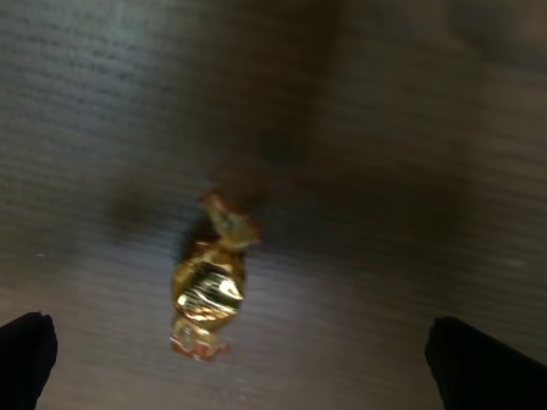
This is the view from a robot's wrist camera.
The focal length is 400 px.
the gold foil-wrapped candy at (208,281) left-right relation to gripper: Left
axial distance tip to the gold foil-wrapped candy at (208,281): 1.3cm
